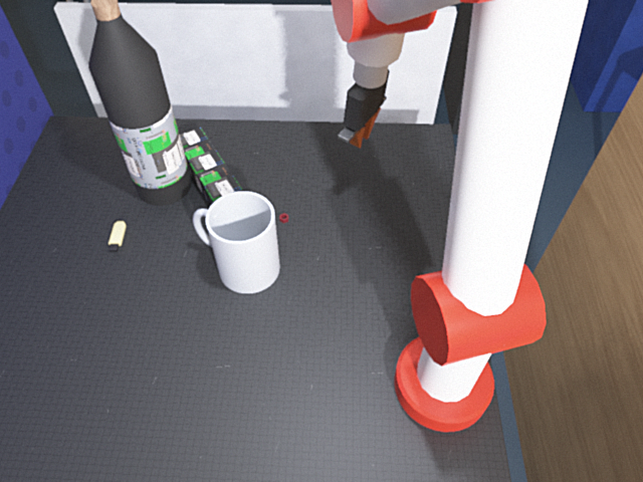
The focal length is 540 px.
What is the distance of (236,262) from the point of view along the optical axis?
0.685 metres

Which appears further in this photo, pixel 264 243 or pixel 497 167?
pixel 264 243

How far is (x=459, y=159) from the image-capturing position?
40.3cm

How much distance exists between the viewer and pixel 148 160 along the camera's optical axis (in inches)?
30.12

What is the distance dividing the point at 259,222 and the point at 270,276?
77 millimetres

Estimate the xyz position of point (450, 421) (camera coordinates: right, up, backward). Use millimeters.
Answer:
(144, -201, -602)

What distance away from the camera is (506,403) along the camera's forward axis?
4.755 ft

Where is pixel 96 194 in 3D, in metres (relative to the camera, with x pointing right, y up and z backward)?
(-0.362, 0.075, -0.857)

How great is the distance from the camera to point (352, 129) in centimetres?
70.8

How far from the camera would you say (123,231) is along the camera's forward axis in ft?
2.624

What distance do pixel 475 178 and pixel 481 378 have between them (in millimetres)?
322

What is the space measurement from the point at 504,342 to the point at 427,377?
13.3 centimetres

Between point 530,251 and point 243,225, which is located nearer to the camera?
point 243,225

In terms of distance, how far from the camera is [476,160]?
38.6cm

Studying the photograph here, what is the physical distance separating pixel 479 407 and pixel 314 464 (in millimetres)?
196

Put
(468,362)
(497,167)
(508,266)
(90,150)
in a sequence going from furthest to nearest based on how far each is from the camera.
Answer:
1. (90,150)
2. (468,362)
3. (508,266)
4. (497,167)

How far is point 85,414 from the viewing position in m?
0.637
